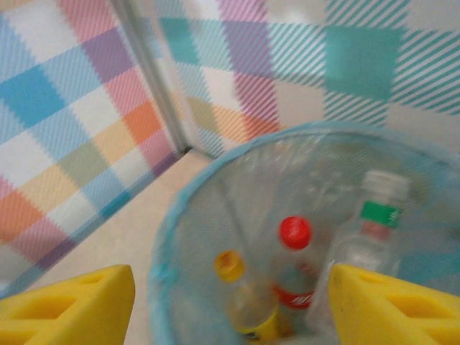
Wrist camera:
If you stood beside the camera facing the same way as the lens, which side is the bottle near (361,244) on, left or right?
right

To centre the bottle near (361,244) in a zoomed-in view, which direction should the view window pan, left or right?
right

